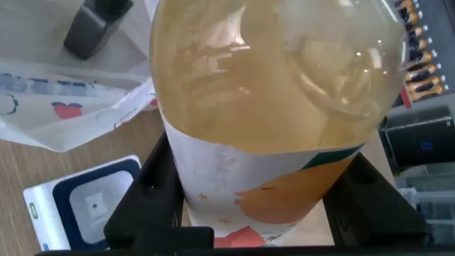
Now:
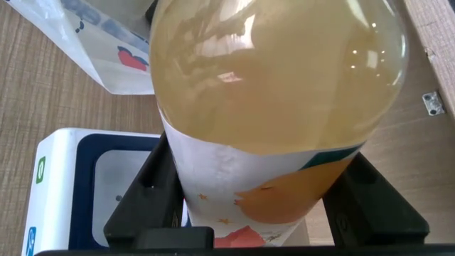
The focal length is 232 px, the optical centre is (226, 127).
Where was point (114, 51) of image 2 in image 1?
[50, 110]
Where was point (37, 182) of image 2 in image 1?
[35, 218]
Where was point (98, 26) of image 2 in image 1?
[27, 92]
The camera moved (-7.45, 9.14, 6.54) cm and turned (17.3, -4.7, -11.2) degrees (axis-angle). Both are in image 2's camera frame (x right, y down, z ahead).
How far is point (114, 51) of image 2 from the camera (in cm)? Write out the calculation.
Same point in image 1: (50, 110)
Lens distortion: small
With the camera's turn undone = (50, 110) rotated by (-17.3, 4.7, 11.2) degrees = (77, 149)
Parallax in y = 149 - 51 = 98 px
Pixels from centre = 149 - 127 = 22 px
Depth = (focal length × move down - pixels from centre × move ahead) / parallax = (232 × 9.14 - 22 × 6.54) / 98 = (2120.48 - 143.88) / 98 = 1976.6 / 98 = 20.2 cm
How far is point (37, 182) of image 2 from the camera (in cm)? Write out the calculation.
Same point in image 1: (35, 218)
Lens distortion: small
With the camera's turn undone = (35, 218) rotated by (-17.3, 4.7, 11.2) degrees = (18, 258)
Parallax in y = 258 - 182 = 76 px
Pixels from centre = 258 - 127 = 131 px
Depth = (focal length × move down - pixels from centre × move ahead) / parallax = (232 × 9.14 - 131 × 6.54) / 76 = (2120.48 - 856.74) / 76 = 1263.74 / 76 = 16.6 cm
